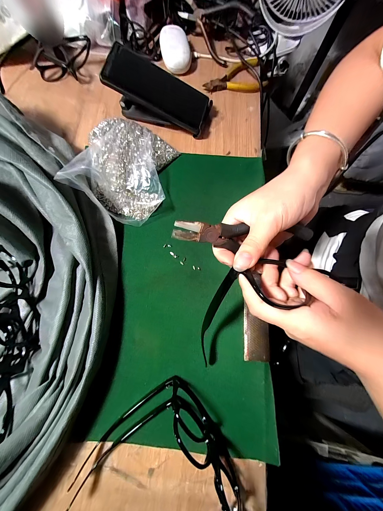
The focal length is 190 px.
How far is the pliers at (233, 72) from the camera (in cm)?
37.1
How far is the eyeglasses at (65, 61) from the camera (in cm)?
36.1
